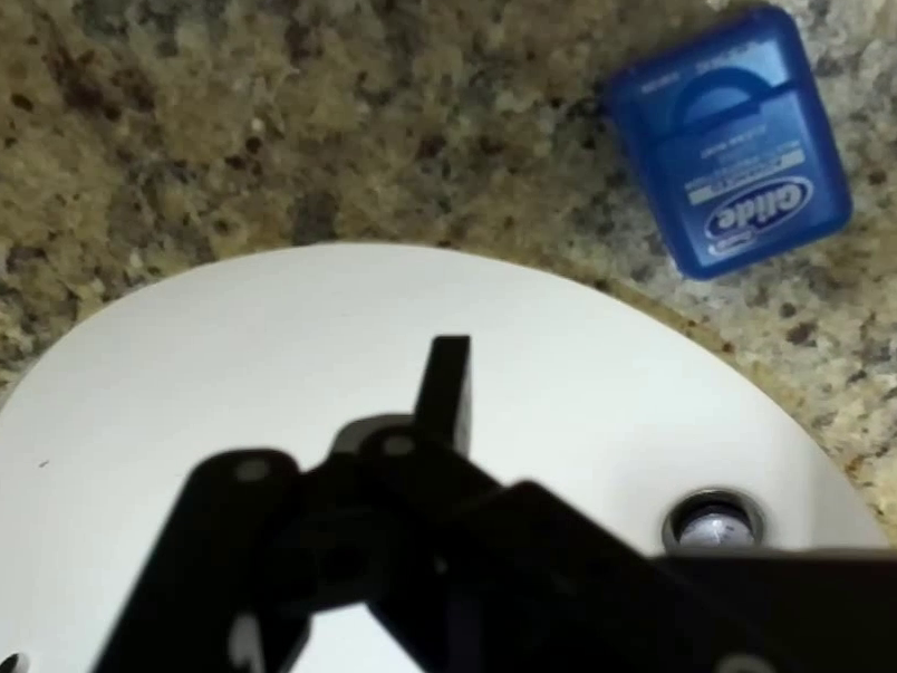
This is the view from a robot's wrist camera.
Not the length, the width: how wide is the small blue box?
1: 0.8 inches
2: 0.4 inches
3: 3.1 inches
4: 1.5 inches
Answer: 4
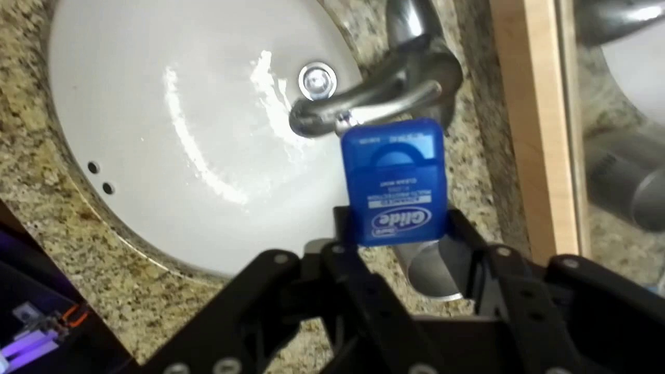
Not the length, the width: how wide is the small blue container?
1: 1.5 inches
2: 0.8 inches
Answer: 1
